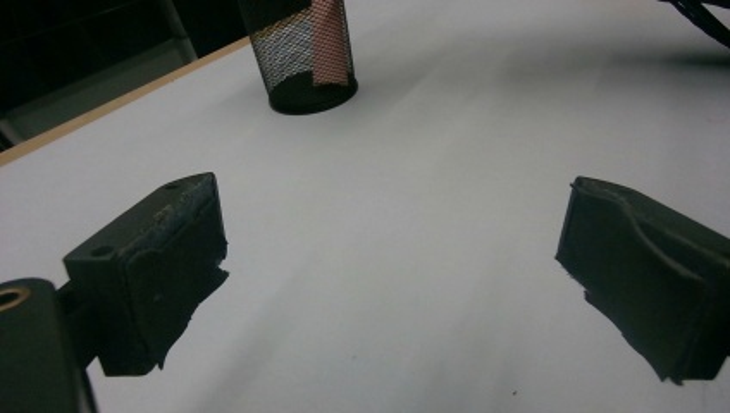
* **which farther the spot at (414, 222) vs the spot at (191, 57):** The spot at (191, 57).
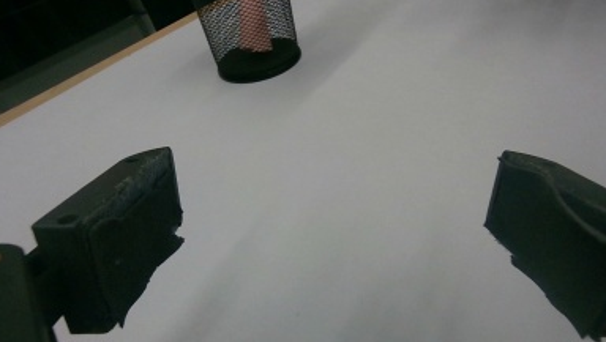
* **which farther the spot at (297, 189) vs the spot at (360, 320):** The spot at (297, 189).
